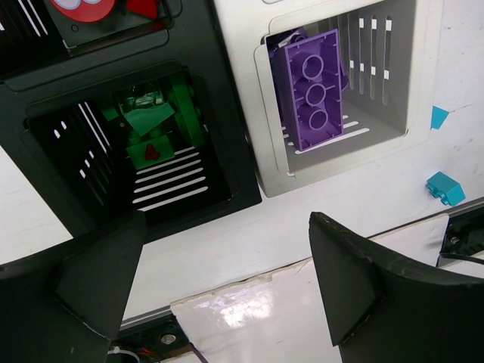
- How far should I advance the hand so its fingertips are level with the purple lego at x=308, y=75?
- 7.1 centimeters along the approach axis.
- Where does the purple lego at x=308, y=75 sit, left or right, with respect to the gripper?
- For the purple lego at x=308, y=75, it's right.
